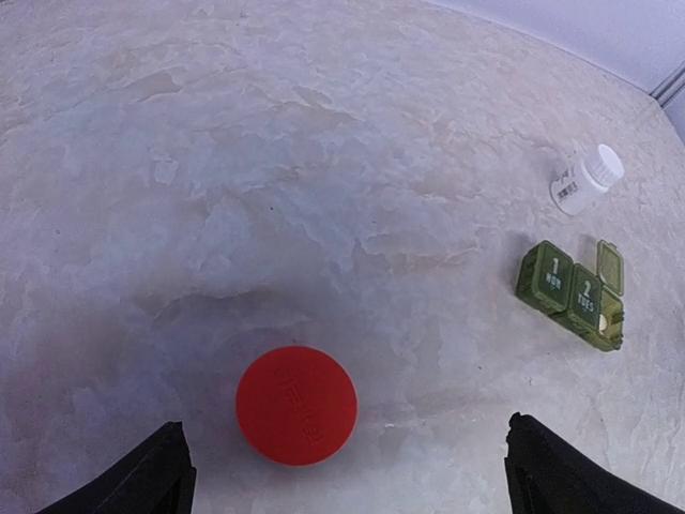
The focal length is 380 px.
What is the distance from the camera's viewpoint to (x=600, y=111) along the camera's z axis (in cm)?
37.1

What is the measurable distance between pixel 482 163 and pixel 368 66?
0.118m

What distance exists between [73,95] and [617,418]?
1.457 ft

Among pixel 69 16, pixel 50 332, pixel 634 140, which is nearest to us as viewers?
pixel 50 332

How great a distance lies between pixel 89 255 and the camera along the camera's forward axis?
166 mm

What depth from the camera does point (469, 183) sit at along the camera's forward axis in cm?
24.7

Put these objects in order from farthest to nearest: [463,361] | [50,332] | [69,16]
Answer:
[69,16] > [463,361] > [50,332]

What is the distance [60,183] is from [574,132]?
1.437 ft

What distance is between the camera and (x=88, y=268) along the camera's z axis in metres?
0.163

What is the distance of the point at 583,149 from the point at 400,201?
0.237m

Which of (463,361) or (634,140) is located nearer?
(463,361)

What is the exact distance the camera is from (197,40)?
24.8cm

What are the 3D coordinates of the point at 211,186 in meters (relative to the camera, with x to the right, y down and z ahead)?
(-0.073, -0.039, 0.199)

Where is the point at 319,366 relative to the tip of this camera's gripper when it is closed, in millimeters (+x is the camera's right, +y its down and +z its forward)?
(-11, -5, 61)

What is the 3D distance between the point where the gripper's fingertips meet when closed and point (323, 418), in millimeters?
56

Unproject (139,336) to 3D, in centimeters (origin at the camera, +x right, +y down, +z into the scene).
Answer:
(-9.6, 3.7, 15.8)

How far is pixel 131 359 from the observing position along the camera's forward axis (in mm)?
152

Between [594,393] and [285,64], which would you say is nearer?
[594,393]

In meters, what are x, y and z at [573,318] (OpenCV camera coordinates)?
(0.138, 0.036, 0.196)

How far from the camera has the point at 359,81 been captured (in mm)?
265

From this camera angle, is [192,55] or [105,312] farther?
[192,55]

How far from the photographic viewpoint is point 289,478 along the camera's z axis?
0.149m

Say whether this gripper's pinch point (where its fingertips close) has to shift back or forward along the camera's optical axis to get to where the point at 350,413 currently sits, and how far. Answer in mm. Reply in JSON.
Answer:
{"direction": "forward", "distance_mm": 56}

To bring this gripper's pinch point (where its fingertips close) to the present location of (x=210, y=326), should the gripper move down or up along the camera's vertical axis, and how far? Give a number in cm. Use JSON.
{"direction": "up", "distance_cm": 1.9}

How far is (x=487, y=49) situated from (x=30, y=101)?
42.8 centimetres

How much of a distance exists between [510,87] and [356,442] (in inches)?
13.37

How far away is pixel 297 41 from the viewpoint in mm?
271
